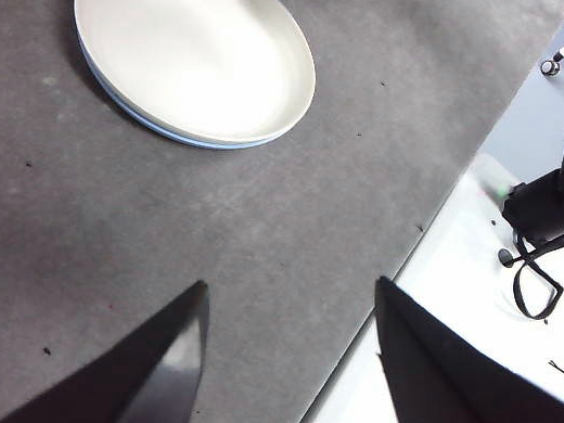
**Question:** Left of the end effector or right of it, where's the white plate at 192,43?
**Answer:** Going by the photo, left.

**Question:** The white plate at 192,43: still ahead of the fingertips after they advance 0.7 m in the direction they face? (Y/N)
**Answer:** N

